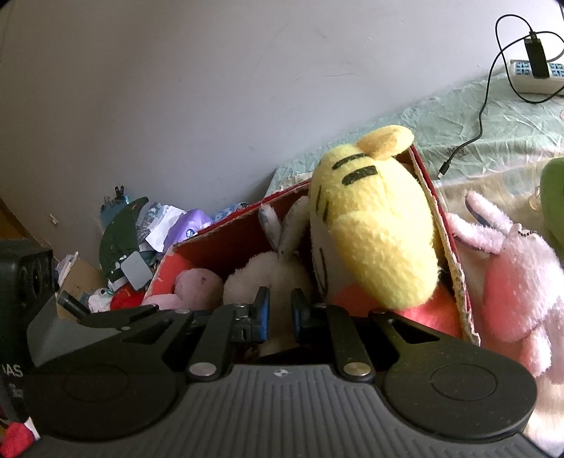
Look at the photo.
Need depth of pixel x=213, y=165 from the camera.
Estimated at 60.7 cm.

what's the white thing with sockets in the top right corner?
a power strip

What distance separates pixel x=378, y=320 from the camera?
Depth: 8.2 cm.

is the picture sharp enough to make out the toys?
yes, the plush toys in the middle look clear and in focus.

How far from the camera would you say the box seen at x=455, y=282 is?
Estimated at 8.2 cm.

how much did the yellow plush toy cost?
i can't tell its price from the photo.

